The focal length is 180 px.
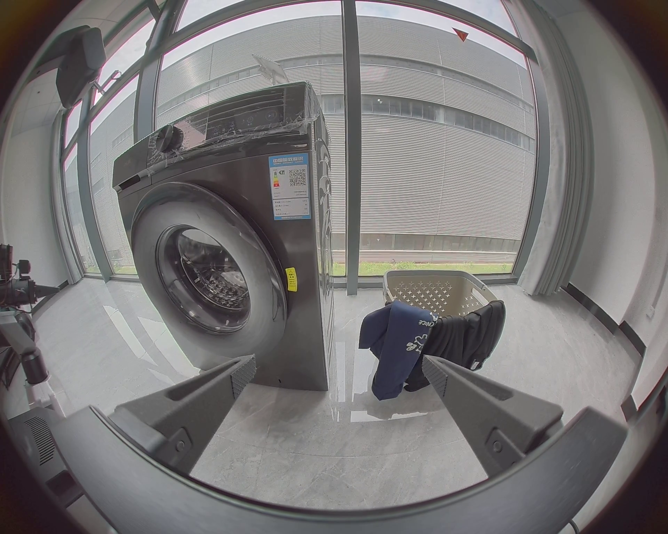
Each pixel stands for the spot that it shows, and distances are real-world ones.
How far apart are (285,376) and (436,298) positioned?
2.168ft

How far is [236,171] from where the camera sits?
10.66 inches

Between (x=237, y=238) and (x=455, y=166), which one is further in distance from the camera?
(x=455, y=166)

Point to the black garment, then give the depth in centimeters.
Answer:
(466, 341), 44.9 centimeters

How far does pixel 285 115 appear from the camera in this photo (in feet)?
0.735

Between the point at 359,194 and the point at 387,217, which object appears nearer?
the point at 359,194

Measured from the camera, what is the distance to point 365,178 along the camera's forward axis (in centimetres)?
99.4

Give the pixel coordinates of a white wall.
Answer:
(620, 208)

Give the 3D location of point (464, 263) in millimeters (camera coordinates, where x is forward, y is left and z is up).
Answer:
(1213, -1002, 22)

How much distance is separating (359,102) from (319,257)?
846 mm

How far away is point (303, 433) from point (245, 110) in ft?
2.672

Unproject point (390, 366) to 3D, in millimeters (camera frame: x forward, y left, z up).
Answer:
(467, -161, -287)

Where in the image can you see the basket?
(439,288)

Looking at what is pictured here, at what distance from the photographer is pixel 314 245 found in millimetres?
329

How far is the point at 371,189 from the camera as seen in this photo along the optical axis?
3.341 ft

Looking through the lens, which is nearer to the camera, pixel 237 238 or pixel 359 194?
pixel 237 238

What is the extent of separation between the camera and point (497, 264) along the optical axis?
1.207 m

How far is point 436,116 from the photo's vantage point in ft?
2.611

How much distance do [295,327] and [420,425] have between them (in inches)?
20.73

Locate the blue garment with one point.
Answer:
(392, 343)

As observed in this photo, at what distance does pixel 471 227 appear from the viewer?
1.091 metres
